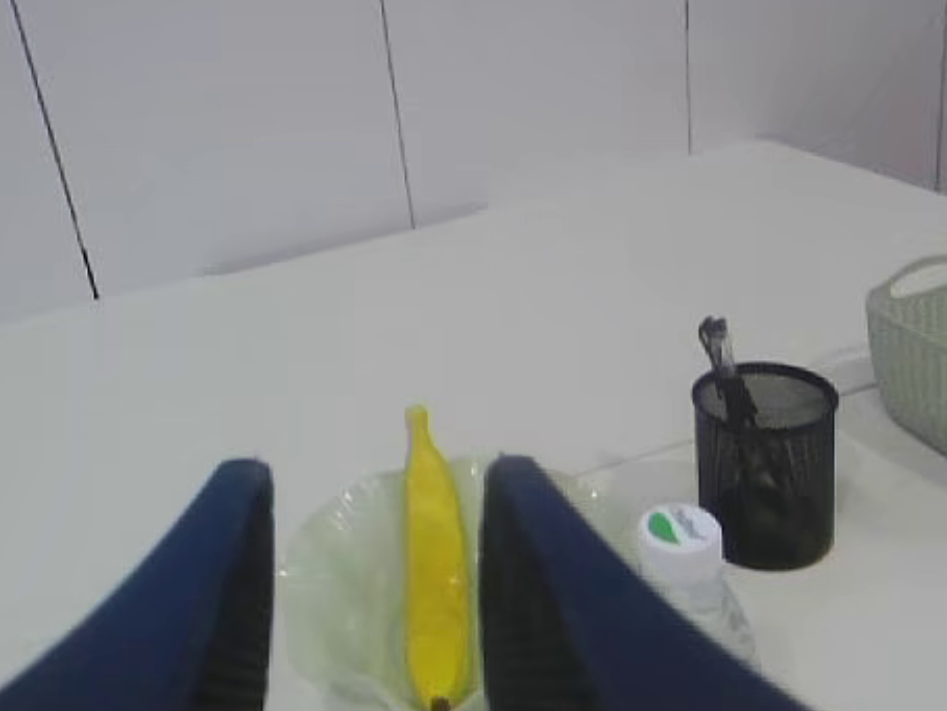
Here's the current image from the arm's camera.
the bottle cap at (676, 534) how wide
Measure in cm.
3.1 cm

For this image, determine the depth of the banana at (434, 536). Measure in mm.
Maybe 638 mm.

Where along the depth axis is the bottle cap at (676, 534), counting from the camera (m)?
Looks like 0.404 m.

